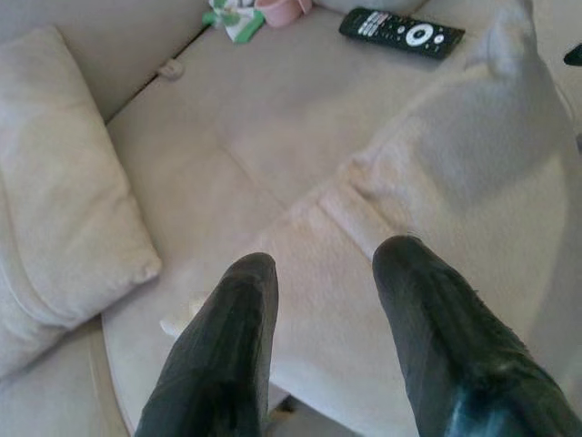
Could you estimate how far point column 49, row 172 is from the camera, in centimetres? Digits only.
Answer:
47.2
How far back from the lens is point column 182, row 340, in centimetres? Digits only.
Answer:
6.7
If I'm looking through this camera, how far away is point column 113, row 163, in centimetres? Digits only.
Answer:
51.2
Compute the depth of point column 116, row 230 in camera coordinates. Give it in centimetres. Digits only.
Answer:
43.8
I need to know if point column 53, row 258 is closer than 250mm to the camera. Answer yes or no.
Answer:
No.
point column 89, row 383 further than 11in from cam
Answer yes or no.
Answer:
Yes.
